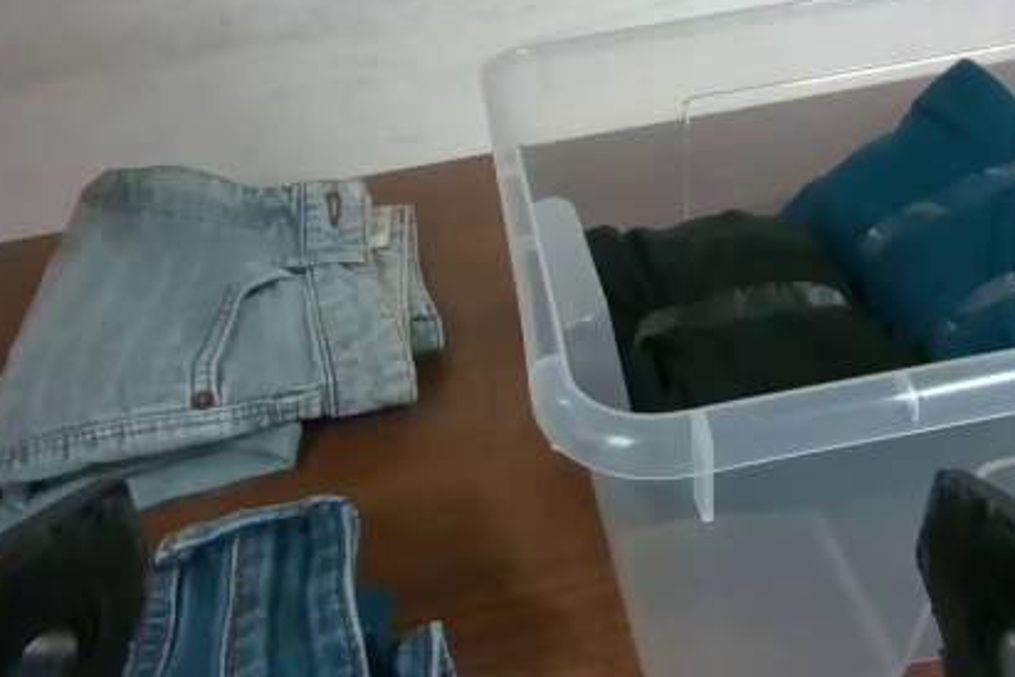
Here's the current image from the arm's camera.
Can you tell me if the teal garment seen at 966,132 is right or left of the black garment seen at 742,327 in this shot? Answer in JSON.
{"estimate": "right"}
Along the horizontal axis of the image, is the black garment seen at 742,327 left or right of the denim seen at 230,319? Answer in JSON.
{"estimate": "right"}
Would you say the denim seen at 230,319 is wider than 4 inches? Answer in JSON.
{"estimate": true}
